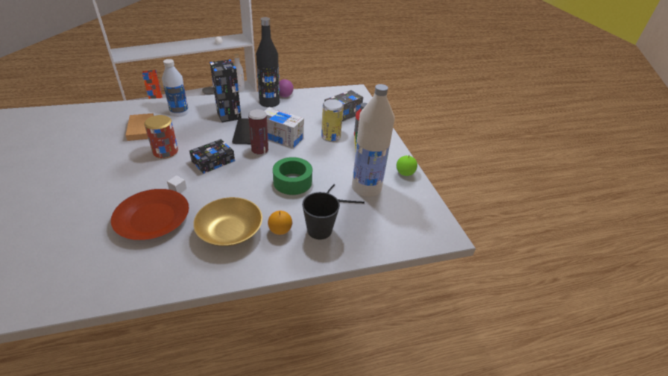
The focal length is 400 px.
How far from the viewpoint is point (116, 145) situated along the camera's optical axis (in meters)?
1.229

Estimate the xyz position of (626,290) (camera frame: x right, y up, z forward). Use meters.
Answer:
(1.410, -0.494, 1.929)

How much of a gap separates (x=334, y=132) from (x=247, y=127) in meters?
0.296

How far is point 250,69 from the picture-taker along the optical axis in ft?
8.199

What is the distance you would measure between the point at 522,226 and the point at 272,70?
1.639m

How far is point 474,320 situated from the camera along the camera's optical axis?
5.758ft

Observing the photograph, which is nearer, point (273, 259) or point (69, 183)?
point (273, 259)

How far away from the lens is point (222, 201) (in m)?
1.026

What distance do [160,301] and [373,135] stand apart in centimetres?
60.6

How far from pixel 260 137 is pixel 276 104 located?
1.024ft

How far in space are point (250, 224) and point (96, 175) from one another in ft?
1.588

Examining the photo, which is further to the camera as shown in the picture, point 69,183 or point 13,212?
point 69,183

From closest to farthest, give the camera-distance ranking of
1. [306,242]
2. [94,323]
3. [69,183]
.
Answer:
[94,323], [306,242], [69,183]

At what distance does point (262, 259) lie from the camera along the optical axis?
93.1 centimetres

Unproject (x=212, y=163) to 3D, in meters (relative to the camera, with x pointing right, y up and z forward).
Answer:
(-0.350, 0.072, 1.151)

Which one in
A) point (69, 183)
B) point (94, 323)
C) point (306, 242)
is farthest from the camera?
point (69, 183)

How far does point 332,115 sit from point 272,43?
33.6cm

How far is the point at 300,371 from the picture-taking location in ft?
5.057

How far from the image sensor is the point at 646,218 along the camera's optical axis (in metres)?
2.336

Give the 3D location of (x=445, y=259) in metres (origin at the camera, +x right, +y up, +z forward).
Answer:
(0.277, -0.177, 0.995)

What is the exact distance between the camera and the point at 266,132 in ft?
3.936

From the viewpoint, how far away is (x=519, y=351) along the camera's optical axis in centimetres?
165.6
